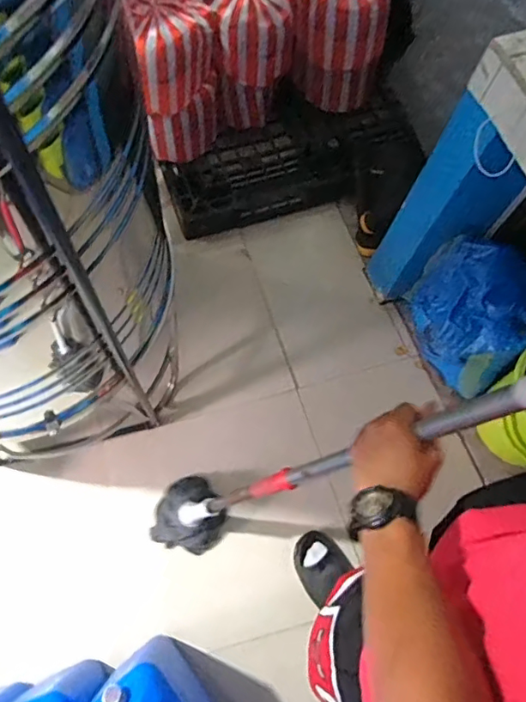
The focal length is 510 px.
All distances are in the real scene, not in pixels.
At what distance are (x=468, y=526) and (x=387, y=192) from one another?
1389mm

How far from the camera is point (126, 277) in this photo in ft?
3.572

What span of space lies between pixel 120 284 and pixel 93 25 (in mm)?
566

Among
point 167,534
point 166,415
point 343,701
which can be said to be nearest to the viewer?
point 343,701

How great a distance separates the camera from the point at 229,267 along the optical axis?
1.711 m

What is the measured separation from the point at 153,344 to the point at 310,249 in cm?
73.0

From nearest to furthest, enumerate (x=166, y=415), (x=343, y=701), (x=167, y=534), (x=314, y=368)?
(x=343, y=701) < (x=167, y=534) < (x=166, y=415) < (x=314, y=368)

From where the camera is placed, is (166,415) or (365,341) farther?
(365,341)

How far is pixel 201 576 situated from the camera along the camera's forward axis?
4.561 ft

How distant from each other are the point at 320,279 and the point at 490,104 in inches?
31.67

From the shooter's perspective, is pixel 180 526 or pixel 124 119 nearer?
pixel 124 119

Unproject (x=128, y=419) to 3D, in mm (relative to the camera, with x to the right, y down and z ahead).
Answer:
(-400, 197, 1443)

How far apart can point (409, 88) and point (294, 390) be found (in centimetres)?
103.3

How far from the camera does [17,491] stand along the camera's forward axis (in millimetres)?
1388

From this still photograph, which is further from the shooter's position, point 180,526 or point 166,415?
point 166,415

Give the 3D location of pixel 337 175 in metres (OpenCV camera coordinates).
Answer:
(0.232, -0.590, 1.759)

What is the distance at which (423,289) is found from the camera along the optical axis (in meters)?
1.429

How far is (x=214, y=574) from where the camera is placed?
138.8cm

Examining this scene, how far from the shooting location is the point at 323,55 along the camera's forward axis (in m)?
1.560

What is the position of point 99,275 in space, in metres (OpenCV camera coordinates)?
(-0.344, -0.156, 1.011)

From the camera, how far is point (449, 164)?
4.104 feet

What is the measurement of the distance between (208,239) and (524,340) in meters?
0.955

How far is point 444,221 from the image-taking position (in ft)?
4.478
